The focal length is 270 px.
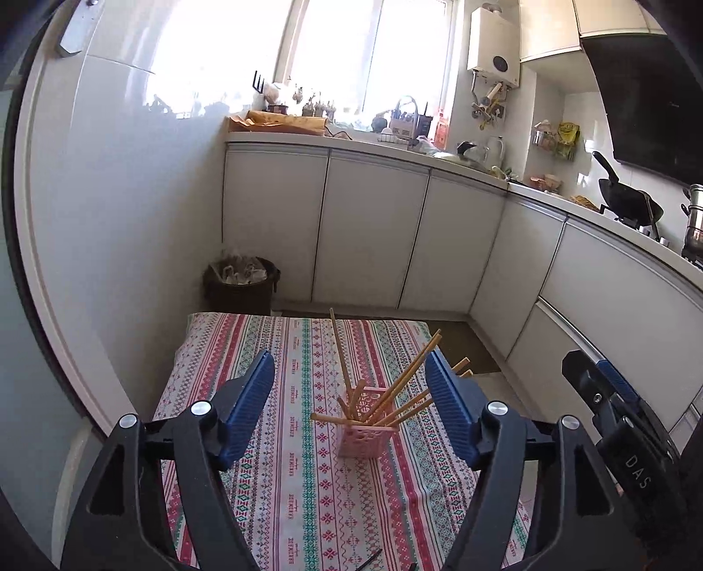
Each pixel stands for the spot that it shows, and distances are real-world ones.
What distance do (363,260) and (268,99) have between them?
1.052 m

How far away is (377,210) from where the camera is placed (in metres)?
1.026

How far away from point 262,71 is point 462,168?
3.551 feet

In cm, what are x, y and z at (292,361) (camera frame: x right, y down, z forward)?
(-12.0, 15.0, 53.2)

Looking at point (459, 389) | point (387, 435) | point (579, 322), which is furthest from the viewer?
point (579, 322)

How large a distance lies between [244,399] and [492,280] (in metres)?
1.271

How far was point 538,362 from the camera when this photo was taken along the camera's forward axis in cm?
80.5

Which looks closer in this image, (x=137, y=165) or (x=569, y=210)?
(x=137, y=165)

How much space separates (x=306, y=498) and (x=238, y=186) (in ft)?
3.261

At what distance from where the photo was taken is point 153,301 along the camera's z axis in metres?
0.515

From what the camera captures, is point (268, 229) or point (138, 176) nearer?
point (138, 176)

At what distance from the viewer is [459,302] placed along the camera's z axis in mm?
1286

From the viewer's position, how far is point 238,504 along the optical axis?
25.5cm

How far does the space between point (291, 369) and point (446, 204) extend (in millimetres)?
894

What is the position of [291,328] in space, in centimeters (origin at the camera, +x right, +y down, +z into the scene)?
(-14.0, 9.6, 62.1)

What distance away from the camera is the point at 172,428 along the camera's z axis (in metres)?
0.063

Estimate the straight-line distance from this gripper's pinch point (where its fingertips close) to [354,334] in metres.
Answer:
0.520

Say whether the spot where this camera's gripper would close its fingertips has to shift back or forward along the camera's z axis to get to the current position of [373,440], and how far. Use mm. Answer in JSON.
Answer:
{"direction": "forward", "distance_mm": 207}

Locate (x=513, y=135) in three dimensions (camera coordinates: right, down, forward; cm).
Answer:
(98.9, -93.0, 124.6)

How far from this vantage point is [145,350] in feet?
1.548

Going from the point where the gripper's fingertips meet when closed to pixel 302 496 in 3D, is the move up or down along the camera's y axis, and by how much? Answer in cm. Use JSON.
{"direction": "down", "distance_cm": 25.8}

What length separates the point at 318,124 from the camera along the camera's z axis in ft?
3.347

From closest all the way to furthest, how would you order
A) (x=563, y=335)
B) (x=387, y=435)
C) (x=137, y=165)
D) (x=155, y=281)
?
(x=387, y=435)
(x=137, y=165)
(x=155, y=281)
(x=563, y=335)

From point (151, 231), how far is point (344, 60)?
1.531 m

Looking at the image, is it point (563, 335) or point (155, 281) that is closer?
point (155, 281)

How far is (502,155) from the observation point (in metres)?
1.319

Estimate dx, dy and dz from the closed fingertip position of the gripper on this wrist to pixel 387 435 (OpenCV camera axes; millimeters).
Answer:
(49, 169, 201)
